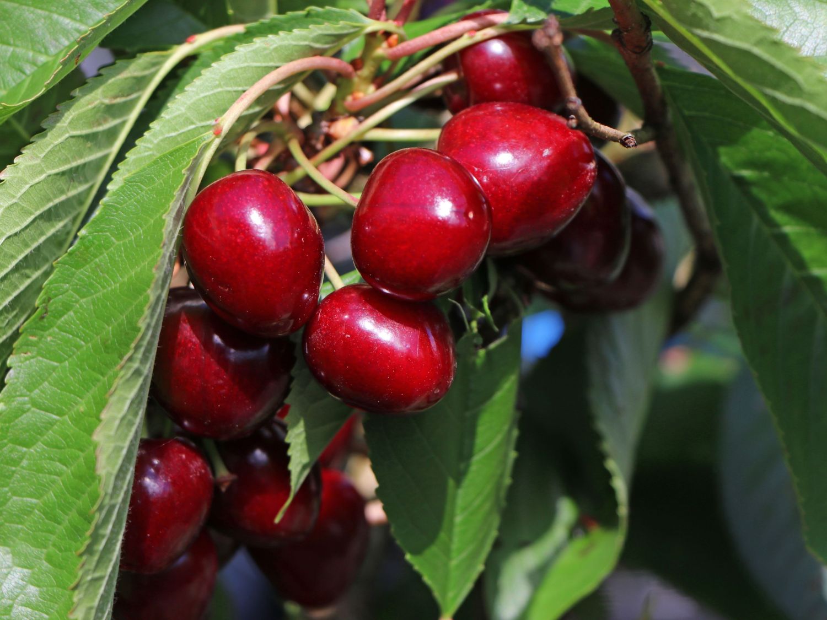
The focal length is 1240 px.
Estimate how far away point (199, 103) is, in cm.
19.6
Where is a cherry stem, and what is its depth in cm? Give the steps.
Location: (371, 124)
Edge pixels: (284, 180), (454, 71)
Span in the image = √((454 − 284)² + (180 − 71)²) = 202 px
Actual span ≈ 3.6 cm
Depth = focal length × actual span ÷ span in the image = 1240 × 3.6 ÷ 202 = 22.1 cm
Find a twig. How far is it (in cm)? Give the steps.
Location: (568, 91)
Edge pixels: (535, 31), (626, 147)
Span in the image = √((626 − 535)² + (147 − 31)²) = 147 px
Actual span ≈ 2.3 cm
Depth = focal length × actual span ÷ span in the image = 1240 × 2.3 ÷ 147 = 19.4 cm
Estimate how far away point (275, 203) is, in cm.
18.7
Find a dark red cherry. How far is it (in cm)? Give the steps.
Location: (254, 253)
Edge pixels: (225, 177), (288, 332)
Span in the image = √((288 − 225)² + (332 − 177)²) = 167 px
Actual span ≈ 2.5 cm
Depth = focal length × actual span ÷ span in the image = 1240 × 2.5 ÷ 167 = 18.6 cm
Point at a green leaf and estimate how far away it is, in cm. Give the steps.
Location: (309, 424)
Edge pixels: (278, 518), (302, 356)
Span in the image = √((302 − 278)² + (518 − 356)²) = 164 px
Actual span ≈ 2.7 cm
Depth = focal length × actual span ÷ span in the image = 1240 × 2.7 ÷ 164 = 20.4 cm
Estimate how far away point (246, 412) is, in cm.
19.9
